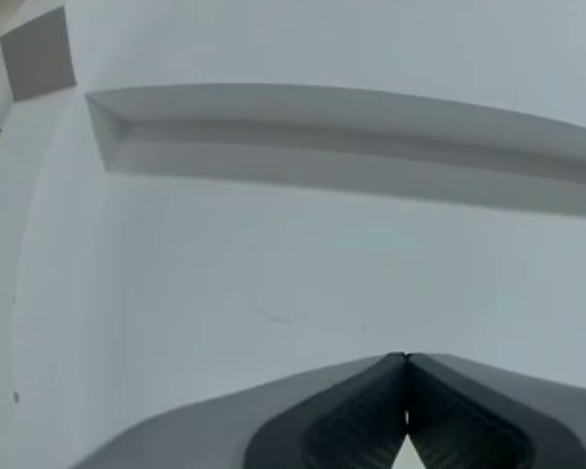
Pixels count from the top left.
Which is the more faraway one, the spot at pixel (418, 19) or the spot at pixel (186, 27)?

the spot at pixel (186, 27)

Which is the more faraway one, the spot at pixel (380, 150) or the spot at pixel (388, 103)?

the spot at pixel (380, 150)

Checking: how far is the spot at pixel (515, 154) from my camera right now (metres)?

0.555 m

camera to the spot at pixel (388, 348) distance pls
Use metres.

0.555 m

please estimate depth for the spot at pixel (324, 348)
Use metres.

0.592 m

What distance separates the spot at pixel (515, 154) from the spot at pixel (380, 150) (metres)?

0.359 m

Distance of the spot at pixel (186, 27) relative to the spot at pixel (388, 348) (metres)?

0.923 m

